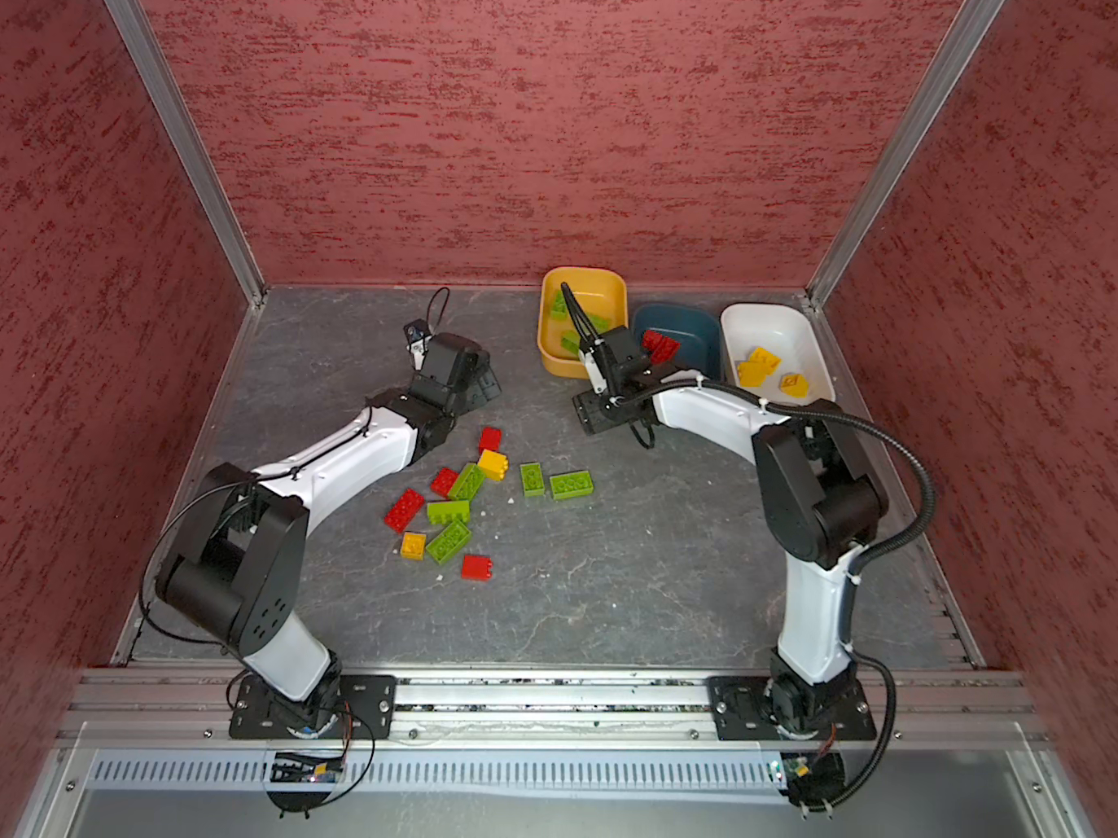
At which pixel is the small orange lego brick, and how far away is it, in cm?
(413, 546), 88.3 cm
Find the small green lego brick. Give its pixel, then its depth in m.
(532, 477), 0.947 m
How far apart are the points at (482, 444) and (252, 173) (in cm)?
63.8
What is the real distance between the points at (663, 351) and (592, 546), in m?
0.397
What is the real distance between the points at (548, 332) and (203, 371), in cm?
64.6
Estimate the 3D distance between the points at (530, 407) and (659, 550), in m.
0.319
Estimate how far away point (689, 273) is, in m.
1.243
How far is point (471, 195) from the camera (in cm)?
108.7
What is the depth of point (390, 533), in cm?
90.3
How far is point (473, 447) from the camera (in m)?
1.000
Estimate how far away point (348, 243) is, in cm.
118.7
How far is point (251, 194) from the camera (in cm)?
109.5
